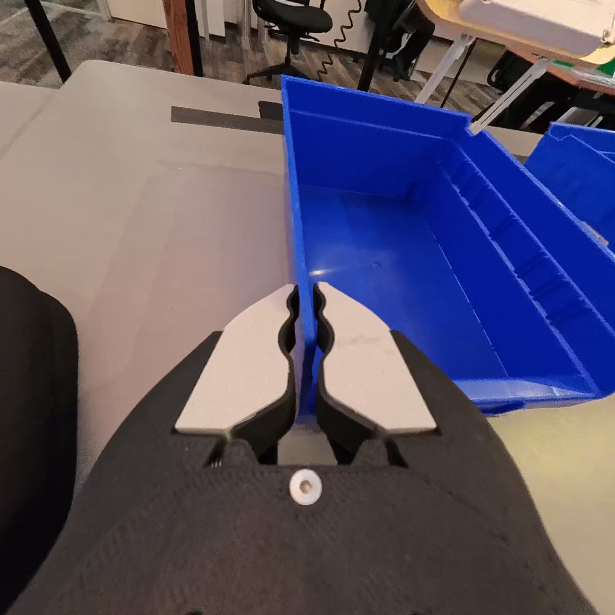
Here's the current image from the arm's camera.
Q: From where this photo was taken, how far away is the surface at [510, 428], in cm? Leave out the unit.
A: 19.9
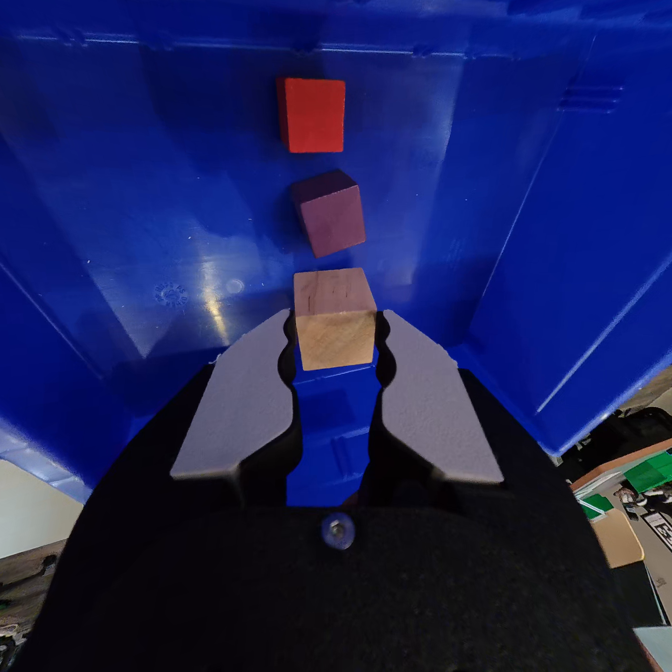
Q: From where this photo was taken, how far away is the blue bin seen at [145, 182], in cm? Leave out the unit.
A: 11.3
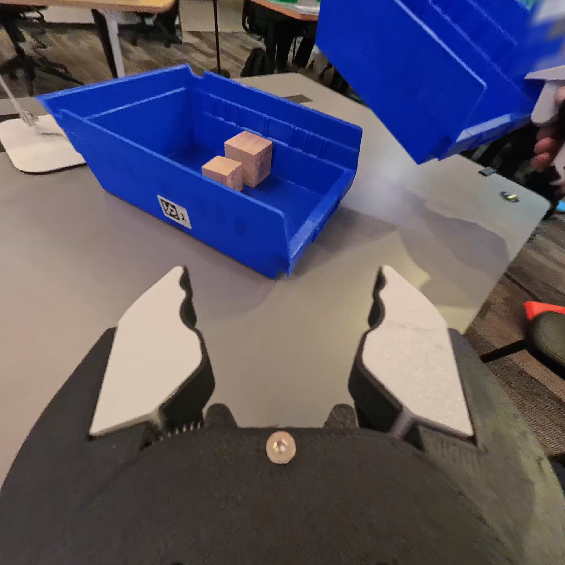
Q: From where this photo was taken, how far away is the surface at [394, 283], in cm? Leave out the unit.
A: 10.6
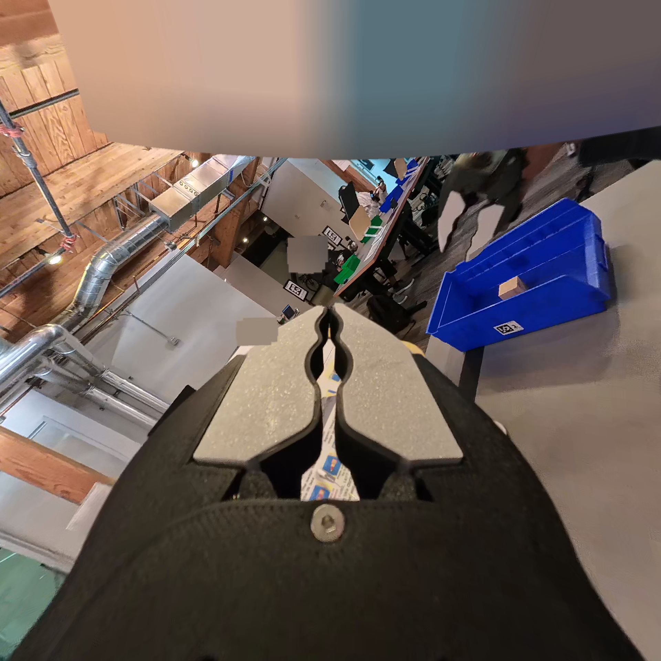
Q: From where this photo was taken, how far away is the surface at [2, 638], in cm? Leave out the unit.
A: 307.3
